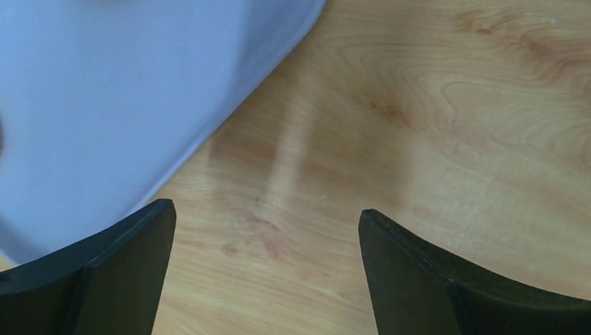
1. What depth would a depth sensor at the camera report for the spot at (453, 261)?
9.5cm
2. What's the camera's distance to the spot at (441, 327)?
8.1cm
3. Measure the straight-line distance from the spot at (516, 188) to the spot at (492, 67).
4.8cm
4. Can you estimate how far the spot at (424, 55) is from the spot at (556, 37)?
4.3cm
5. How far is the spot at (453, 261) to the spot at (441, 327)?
1.9cm
